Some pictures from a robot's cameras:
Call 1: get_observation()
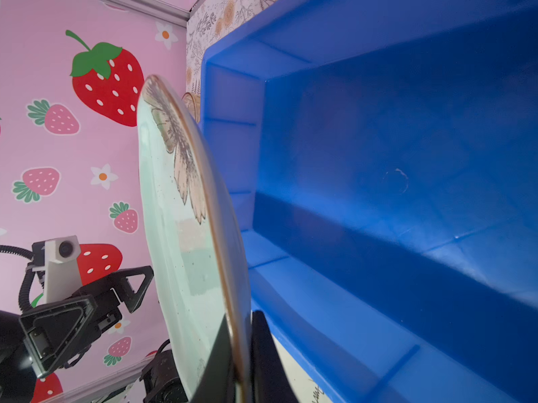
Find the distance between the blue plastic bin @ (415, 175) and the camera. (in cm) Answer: 19.2 cm.
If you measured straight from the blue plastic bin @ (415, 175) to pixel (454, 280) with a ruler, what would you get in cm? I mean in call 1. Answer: 7.5 cm.
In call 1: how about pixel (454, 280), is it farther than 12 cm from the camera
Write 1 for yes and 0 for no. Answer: 1
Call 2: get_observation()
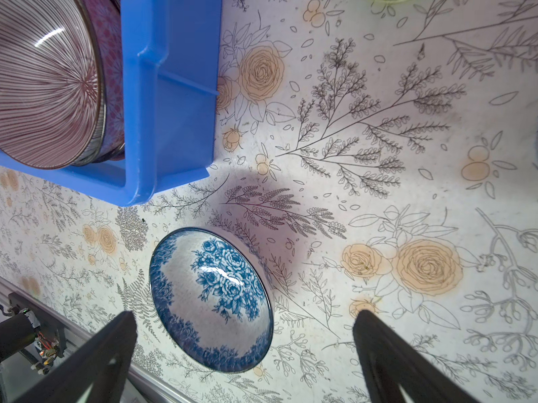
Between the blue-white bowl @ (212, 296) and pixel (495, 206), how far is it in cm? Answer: 22.6 cm.
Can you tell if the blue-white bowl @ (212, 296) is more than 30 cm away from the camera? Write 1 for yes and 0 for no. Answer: 0
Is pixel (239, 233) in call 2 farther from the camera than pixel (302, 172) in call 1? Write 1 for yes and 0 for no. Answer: 0
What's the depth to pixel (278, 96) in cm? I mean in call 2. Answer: 18.2 cm.
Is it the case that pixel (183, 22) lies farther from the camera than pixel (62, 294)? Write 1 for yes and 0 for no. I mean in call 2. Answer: 0
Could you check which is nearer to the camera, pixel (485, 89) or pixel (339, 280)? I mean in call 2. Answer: Pixel (485, 89).
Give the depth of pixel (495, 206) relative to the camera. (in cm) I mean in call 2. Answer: 15.4 cm.
